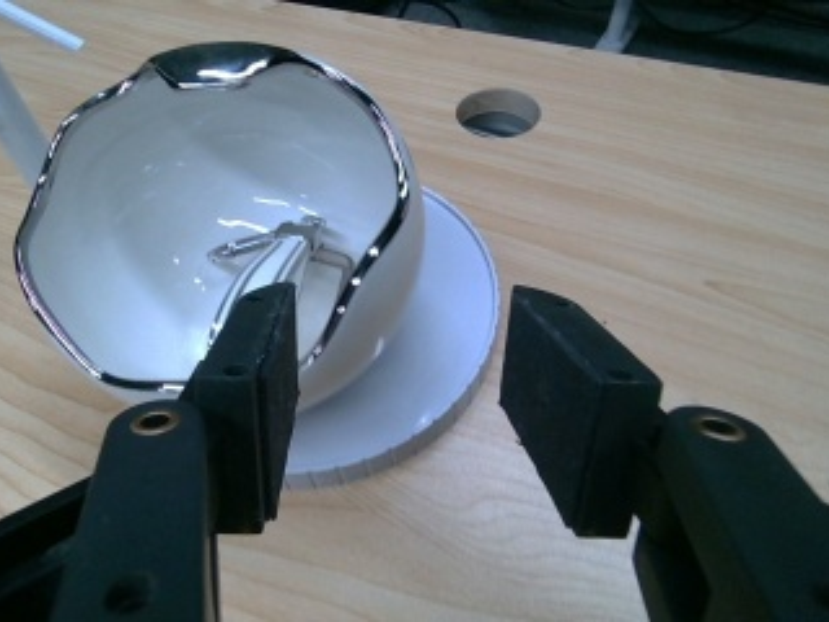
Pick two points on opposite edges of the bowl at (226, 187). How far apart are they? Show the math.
Physical size ≈ 13.4 cm
Edges: (28, 214), (421, 232)
Apparent size = √((421 - 28)² + (232 - 214)²) = 393 px
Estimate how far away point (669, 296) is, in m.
0.248
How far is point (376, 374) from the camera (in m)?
0.225
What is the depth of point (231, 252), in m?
0.248
